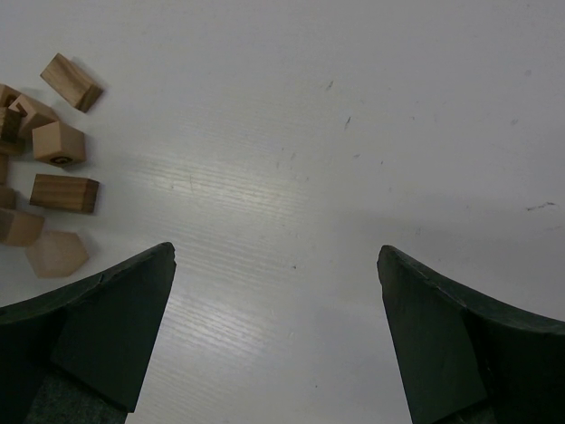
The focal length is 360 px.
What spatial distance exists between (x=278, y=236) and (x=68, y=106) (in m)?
0.254

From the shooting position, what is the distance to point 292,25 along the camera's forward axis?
307mm

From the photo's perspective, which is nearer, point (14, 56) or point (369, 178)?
point (369, 178)

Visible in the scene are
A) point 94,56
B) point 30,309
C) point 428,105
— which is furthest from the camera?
point 94,56

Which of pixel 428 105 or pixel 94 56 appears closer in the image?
pixel 428 105

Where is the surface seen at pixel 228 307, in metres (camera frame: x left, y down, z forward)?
(0.042, 0.075, 0.283)

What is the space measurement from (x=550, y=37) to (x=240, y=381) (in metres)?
0.346

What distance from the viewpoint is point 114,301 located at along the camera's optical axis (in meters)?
0.101

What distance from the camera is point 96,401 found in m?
0.093

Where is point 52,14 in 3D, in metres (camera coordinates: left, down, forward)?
(0.244, -0.210, 0.377)

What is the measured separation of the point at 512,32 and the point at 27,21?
472 mm

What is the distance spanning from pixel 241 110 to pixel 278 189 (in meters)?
0.079

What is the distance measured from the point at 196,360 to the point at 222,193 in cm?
13.5

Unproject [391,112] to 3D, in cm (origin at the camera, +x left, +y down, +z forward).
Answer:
(-8.5, -7.7, 27.5)

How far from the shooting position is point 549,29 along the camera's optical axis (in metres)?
0.257

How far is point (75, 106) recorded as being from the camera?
0.333m

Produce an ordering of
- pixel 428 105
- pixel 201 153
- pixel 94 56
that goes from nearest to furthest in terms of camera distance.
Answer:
pixel 428 105, pixel 201 153, pixel 94 56

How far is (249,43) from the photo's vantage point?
1.032ft

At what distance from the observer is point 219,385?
0.904 feet

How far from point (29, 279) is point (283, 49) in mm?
313

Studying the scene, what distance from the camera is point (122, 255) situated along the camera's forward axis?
1.026ft

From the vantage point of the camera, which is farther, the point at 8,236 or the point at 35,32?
the point at 35,32

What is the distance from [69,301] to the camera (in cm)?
8.7
